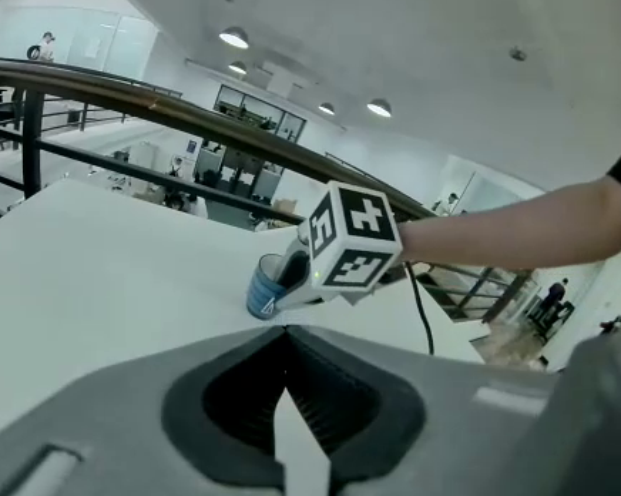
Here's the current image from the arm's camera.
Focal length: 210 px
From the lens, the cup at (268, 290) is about 33.8 cm away.
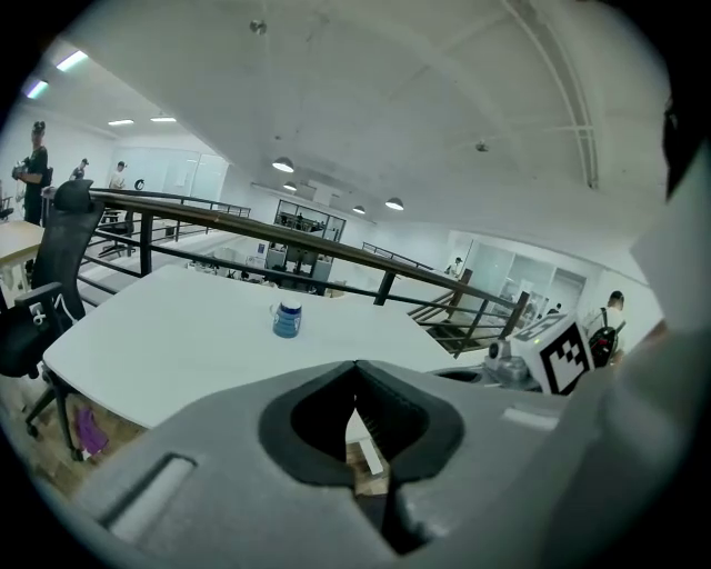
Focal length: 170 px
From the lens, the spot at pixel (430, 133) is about 256.1 cm away.
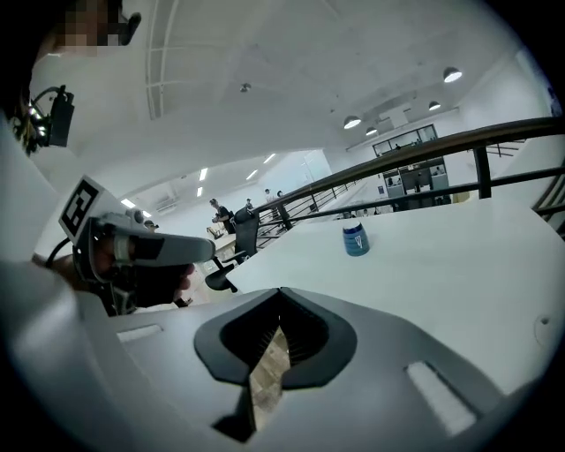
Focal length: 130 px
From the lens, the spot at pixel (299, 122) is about 350.1 cm away.
